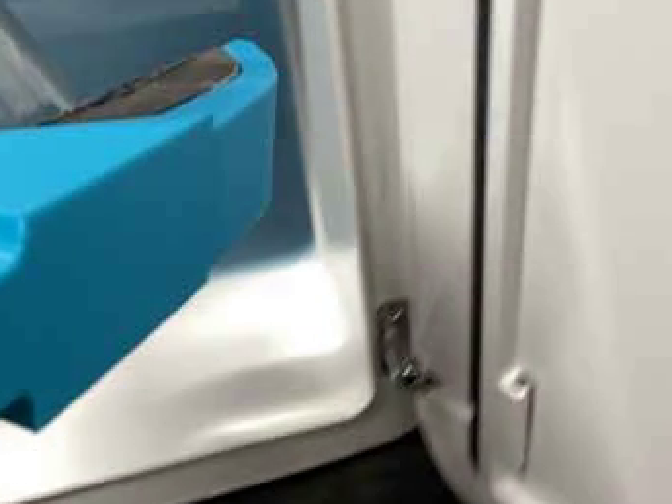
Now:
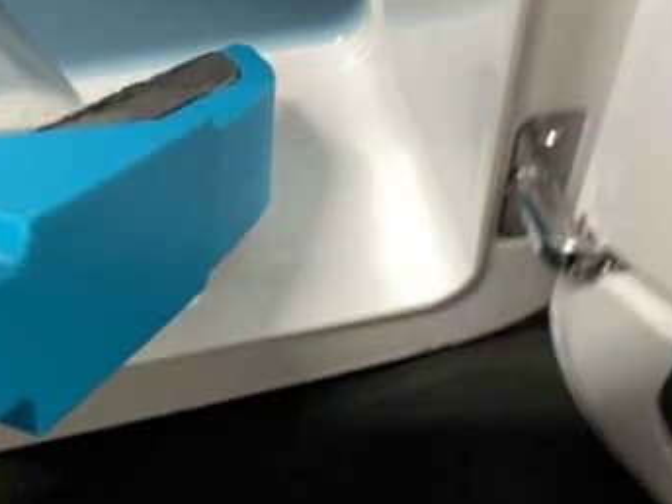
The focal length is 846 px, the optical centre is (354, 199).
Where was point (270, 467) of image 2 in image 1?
out of view
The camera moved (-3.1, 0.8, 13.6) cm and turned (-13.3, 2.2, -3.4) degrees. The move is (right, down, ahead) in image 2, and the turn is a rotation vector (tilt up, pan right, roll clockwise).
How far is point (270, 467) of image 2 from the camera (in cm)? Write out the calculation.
Match in image 1: out of view, so can't triangulate
Depth by eye ≈ 15.0 cm
